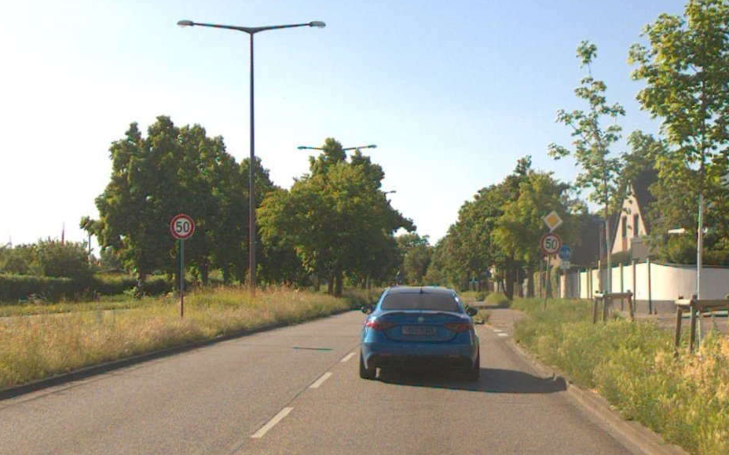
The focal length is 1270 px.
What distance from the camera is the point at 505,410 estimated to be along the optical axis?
15.3m

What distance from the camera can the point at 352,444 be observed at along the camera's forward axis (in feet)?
38.8

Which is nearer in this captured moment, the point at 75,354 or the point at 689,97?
the point at 689,97

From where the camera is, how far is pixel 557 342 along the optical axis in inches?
906

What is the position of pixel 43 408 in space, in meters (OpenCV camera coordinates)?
(-3.78, 2.04, 15.06)

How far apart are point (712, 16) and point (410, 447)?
26.9 ft

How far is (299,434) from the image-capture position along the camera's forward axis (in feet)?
41.2

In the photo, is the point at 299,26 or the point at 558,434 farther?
the point at 299,26

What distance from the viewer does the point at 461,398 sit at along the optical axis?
16833mm

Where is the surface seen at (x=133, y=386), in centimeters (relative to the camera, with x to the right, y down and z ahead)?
(-332, 218, 1833)

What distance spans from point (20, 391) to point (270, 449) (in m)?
6.54

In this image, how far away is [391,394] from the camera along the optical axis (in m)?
17.4

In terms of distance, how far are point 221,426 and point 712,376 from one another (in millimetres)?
5158

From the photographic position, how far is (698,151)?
17012 mm

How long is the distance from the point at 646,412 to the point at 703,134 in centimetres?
585

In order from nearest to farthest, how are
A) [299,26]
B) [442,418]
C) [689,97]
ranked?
[442,418] → [689,97] → [299,26]

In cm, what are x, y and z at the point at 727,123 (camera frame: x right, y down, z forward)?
(485, -133, 1685)

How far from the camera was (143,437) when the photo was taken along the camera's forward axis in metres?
12.3

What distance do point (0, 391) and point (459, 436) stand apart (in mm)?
6726

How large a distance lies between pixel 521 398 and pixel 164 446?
670cm

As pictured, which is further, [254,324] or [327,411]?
[254,324]

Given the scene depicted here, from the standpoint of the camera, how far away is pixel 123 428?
13.1 metres

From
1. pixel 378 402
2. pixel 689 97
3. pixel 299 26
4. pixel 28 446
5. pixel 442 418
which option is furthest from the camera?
pixel 299 26
